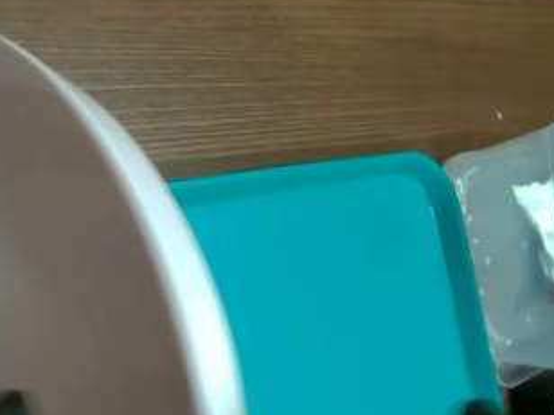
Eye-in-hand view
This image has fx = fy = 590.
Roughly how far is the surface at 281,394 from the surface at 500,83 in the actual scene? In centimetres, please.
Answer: 37.2 centimetres.
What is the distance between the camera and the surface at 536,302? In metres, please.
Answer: 0.430 metres.
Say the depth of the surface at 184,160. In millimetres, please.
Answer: 336 millimetres.
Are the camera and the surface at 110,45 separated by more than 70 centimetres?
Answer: No.
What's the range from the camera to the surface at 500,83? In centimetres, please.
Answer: 55.6 centimetres.
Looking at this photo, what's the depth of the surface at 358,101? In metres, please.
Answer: 0.434 metres.
